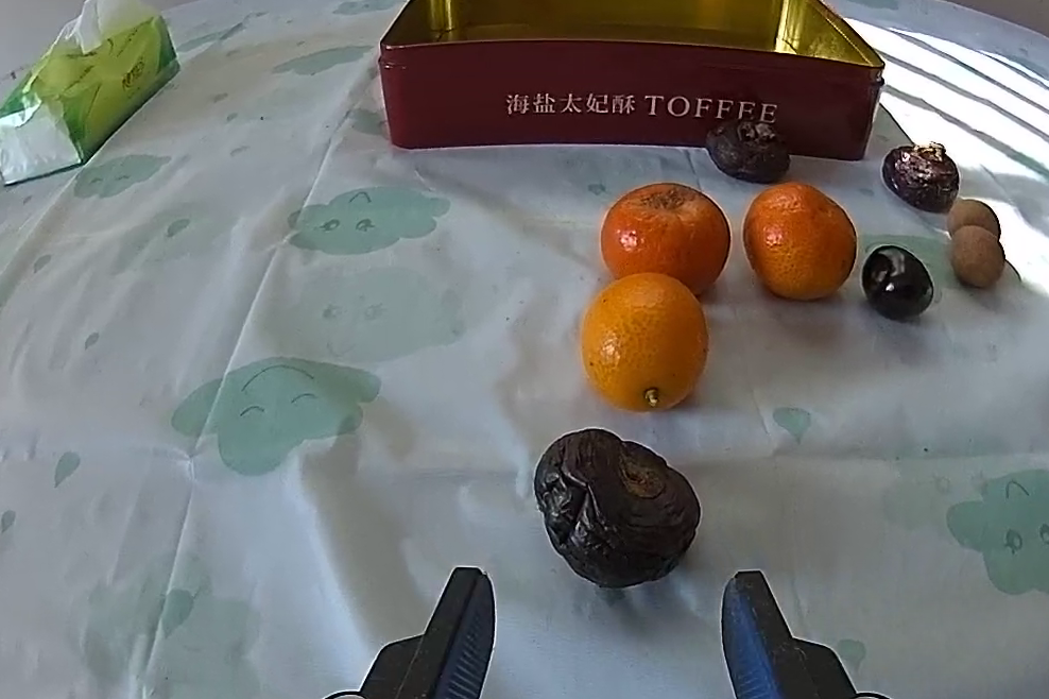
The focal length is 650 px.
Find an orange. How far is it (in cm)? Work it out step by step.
Location: (645, 326)
Opposite edges: (644, 273), (644, 410)
Apparent span = 410 − 273 = 137 px
Physical span ≈ 3.7 cm
Distance = focal length × physical span / apparent span = 650 × 3.7 / 137 = 17.6 cm
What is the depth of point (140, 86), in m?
0.323
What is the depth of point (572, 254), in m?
0.228
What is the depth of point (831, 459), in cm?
17.7
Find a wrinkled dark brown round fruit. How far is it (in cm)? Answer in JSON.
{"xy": [922, 173], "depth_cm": 25.3}
